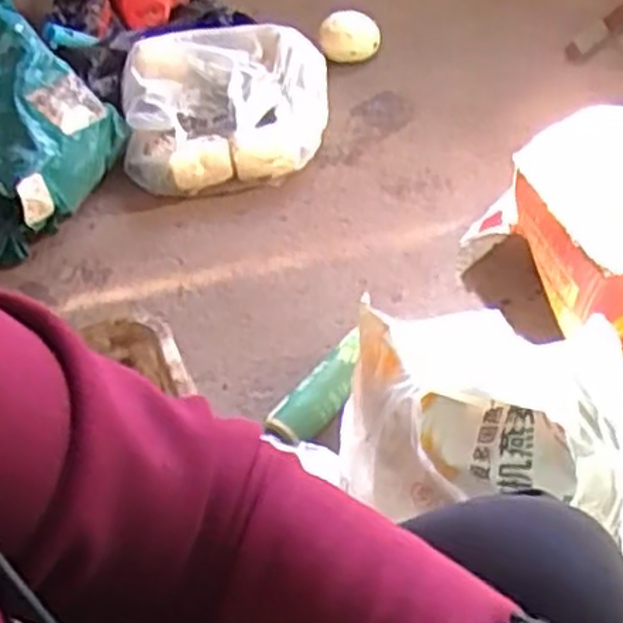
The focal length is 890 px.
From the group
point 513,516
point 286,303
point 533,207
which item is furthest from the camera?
point 286,303

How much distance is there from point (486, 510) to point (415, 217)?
823 millimetres

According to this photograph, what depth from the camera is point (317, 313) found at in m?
1.066

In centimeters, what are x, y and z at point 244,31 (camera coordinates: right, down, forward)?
(-10.7, -45.9, 148.2)

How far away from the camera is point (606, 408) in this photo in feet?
2.242

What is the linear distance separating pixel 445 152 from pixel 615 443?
29.25 inches

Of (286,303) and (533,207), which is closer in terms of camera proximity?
(533,207)

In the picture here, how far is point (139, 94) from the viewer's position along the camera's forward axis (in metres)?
1.423

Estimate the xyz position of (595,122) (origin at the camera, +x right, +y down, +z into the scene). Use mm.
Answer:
(314, -210, 956)

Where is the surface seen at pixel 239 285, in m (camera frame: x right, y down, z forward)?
(-0.088, -0.034, 1.157)

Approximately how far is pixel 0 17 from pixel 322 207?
574 millimetres

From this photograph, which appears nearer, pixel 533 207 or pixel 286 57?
pixel 533 207

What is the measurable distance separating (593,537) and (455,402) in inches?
12.29

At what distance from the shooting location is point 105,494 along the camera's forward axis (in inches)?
11.91

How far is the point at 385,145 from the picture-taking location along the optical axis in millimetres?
1334

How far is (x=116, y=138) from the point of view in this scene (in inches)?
54.25

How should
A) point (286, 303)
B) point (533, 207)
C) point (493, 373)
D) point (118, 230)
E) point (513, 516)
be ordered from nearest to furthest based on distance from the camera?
1. point (513, 516)
2. point (493, 373)
3. point (533, 207)
4. point (286, 303)
5. point (118, 230)

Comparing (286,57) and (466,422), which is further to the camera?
(286,57)

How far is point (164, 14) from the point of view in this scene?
154.5cm

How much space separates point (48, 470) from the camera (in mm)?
293

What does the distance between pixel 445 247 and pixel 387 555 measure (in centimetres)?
82.8

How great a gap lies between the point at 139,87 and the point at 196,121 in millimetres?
99

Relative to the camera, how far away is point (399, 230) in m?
1.175
